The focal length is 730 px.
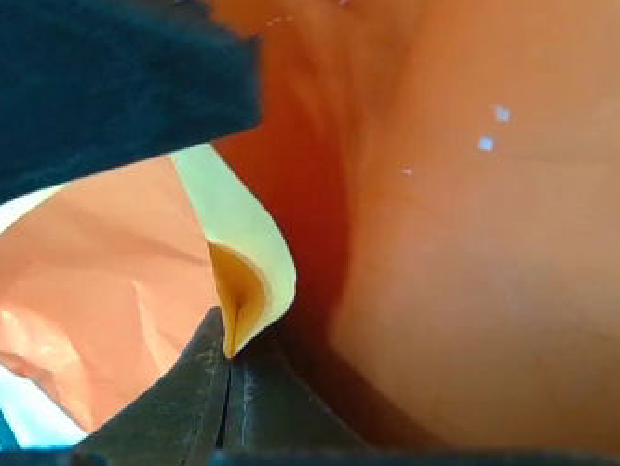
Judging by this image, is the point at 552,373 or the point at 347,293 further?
the point at 347,293

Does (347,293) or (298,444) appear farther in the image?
(347,293)

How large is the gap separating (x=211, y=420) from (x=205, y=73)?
1.65 inches

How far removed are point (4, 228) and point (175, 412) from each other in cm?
11.4

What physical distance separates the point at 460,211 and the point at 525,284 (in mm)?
13

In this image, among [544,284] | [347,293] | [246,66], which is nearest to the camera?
[246,66]

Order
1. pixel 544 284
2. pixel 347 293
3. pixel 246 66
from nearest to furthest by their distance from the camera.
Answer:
pixel 246 66
pixel 544 284
pixel 347 293

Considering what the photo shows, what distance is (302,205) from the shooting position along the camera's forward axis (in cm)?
11.9

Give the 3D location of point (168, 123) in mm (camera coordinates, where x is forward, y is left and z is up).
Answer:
(73, 14, 11)

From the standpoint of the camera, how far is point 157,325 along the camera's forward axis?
0.580 ft

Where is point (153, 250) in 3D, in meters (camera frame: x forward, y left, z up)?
(0.166, 0.036, -0.004)

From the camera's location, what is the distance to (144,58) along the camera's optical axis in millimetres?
65

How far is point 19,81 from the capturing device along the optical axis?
63mm

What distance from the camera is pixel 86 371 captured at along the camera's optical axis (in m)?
0.205

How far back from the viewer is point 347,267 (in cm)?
11.7

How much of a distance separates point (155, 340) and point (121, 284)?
0.016 metres

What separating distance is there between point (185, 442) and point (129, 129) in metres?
0.034

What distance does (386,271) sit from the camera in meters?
0.112

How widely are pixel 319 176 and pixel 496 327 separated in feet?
0.118

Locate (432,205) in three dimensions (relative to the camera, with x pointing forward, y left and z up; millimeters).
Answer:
(102, -17, 4)

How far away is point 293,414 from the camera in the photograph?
89mm

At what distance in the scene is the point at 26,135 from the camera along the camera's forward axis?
0.070 meters
